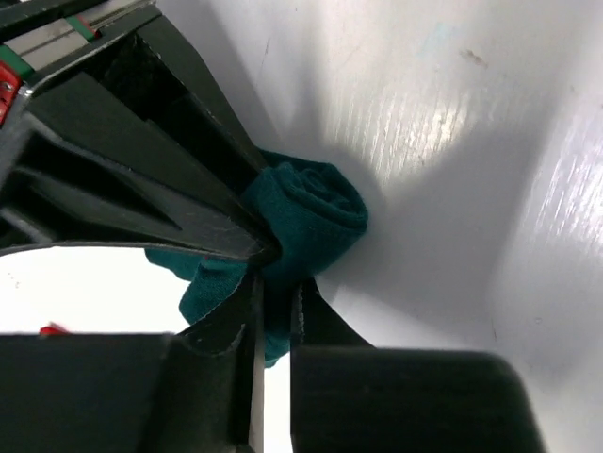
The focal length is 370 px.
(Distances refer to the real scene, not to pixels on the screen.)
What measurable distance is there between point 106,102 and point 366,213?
88 mm

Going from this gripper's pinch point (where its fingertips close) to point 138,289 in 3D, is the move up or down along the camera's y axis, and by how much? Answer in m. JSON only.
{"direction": "down", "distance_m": 0.023}

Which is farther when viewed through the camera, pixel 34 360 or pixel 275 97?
pixel 275 97

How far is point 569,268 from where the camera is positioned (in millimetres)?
105

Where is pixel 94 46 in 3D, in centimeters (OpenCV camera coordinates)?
(-5.6, -4.9, 9.9)

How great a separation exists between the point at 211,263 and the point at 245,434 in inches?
3.27

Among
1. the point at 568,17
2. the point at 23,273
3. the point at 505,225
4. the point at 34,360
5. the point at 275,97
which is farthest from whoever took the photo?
the point at 23,273

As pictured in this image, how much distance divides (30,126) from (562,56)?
0.13 m

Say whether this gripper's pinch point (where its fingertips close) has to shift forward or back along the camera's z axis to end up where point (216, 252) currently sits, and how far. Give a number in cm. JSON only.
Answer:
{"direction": "back", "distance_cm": 2.6}

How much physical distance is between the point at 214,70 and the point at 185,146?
0.04m

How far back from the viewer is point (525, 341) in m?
0.12

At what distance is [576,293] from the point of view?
106 millimetres

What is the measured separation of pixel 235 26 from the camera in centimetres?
14.2

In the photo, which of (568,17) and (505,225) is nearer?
(568,17)

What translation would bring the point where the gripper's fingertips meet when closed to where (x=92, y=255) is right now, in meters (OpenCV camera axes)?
(-0.149, 0.002, 0.123)

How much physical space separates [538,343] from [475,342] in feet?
0.06

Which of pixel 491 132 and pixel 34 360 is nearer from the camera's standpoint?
pixel 34 360

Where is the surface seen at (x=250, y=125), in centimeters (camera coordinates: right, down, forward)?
(-2.1, -4.3, 15.3)

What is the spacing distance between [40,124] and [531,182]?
12.6cm

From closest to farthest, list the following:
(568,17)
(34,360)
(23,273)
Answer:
(34,360)
(568,17)
(23,273)

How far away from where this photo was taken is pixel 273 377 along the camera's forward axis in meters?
0.04

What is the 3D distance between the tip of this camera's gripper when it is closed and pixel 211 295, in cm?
3.2

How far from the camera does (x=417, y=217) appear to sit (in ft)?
0.41

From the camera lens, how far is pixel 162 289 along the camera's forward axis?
0.762 feet

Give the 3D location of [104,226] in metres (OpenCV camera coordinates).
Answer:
(-0.065, -0.001, 0.122)

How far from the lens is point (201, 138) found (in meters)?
0.13

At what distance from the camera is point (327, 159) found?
0.14 m
